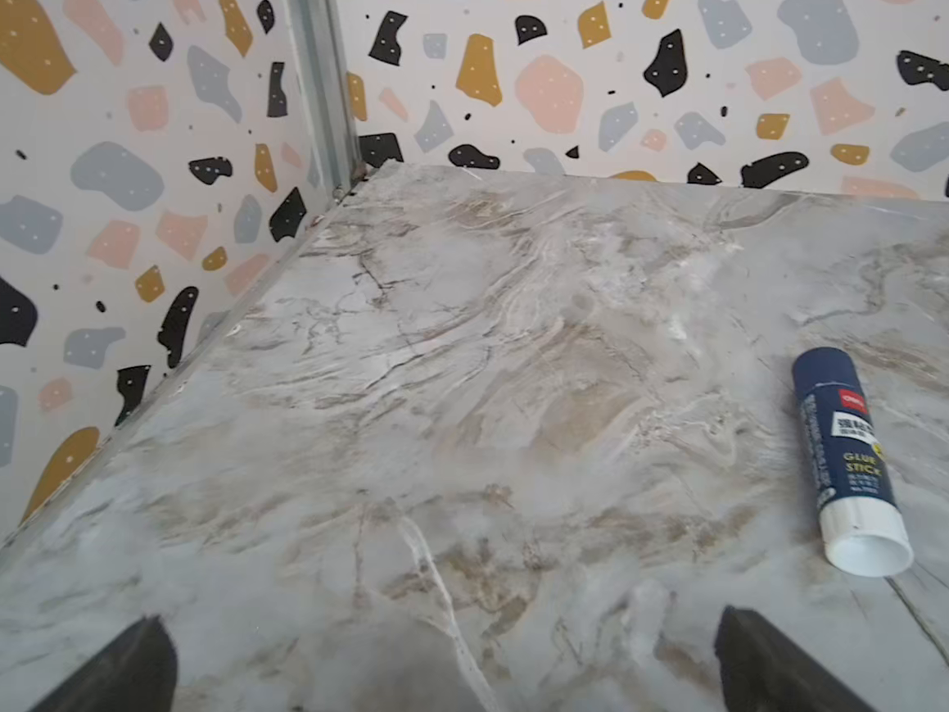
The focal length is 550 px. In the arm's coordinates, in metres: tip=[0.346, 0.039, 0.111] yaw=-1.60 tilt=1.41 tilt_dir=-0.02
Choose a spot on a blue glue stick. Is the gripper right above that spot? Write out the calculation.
Blue glue stick: at (847, 458)
Going straight down, the gripper lands: below the image
Gap right in the image ≈ 0.154 m
Gap up in the image ≈ 0.099 m
Image right, in the arm's axes = (cos(yaw), sin(yaw)) = (cos(-1.60), sin(-1.60)) = (-0.029, -1.000)
Image up, in the arm's axes = (-sin(yaw), cos(yaw)) = (1.000, -0.029)
Move = gap right × image right + gap up × image up = 0.154 × (-0.029, -1.000) + 0.099 × (1.000, -0.029) = (0.095, -0.157) m
Goal = tip + move = (0.346, 0.039) + (0.095, -0.157) = (0.441, -0.118) m
Distance to move = √(0.095² + (-0.157)²) = 0.184 m
Lined up (within 0.02 m)? 0.184 ≥ 0.02, so no
